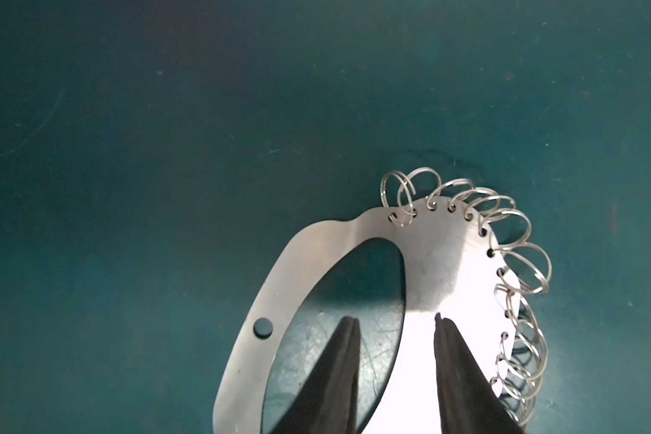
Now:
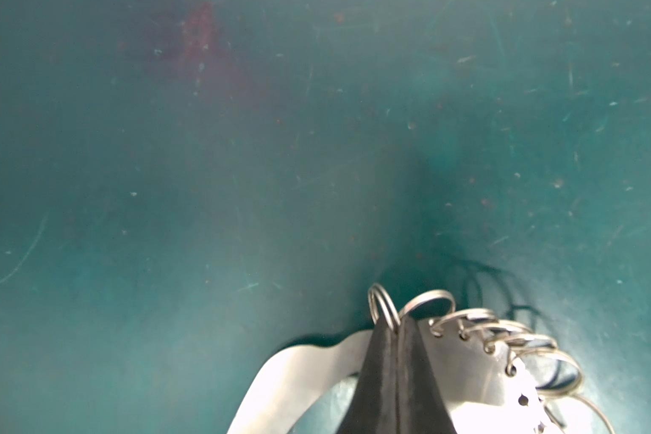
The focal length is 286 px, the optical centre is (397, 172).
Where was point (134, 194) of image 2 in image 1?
[160, 74]
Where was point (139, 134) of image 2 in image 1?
[165, 21]
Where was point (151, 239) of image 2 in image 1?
[178, 113]
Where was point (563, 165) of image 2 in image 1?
[512, 64]
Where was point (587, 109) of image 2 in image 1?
[528, 26]
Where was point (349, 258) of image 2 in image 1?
[356, 129]
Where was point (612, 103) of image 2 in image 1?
[543, 23]
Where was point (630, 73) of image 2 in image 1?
[555, 3]
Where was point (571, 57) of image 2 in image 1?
out of view
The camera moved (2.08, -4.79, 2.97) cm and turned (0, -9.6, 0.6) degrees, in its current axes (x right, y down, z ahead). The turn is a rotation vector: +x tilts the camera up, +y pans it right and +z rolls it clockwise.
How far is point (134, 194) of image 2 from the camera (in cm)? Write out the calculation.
Match in image 1: (160, 74)
Lens distortion: small
With the camera's turn undone = (160, 74) rotated by (0, 9.6, -0.6) degrees = (231, 87)
Disparity in y = 87 - 194 = -107 px
Pixels from centre = 87 - 172 = -85 px
Depth = (focal length * move down - pixels from centre * move ahead) / disparity = (286 * (-4.79) - (-85) * 2.97) / (-107) = (-1369.94 - (-252.45)) / (-107) = -1117.49 / (-107) = 10.4 cm
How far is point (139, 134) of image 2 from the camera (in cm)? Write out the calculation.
Match in image 1: (165, 21)
Lens distortion: small, but non-square pixels can throw off triangulation
Depth by eye: about 11.2 cm
